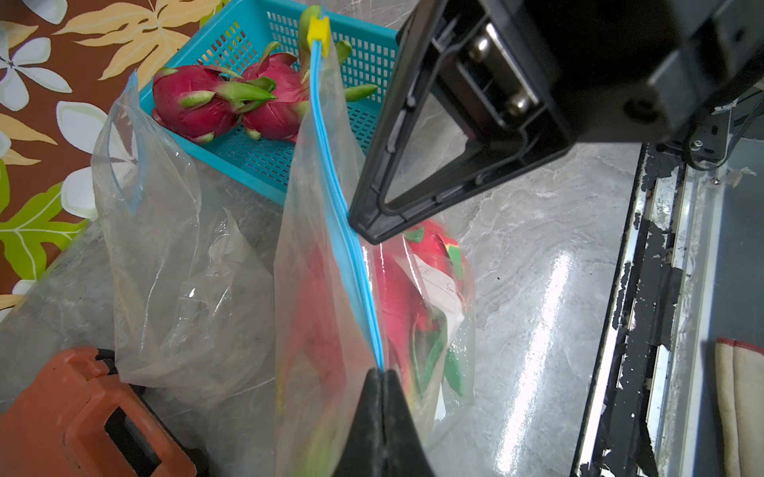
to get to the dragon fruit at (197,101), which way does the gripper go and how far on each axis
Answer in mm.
Left by 214mm, up by 78mm, forward by 284mm
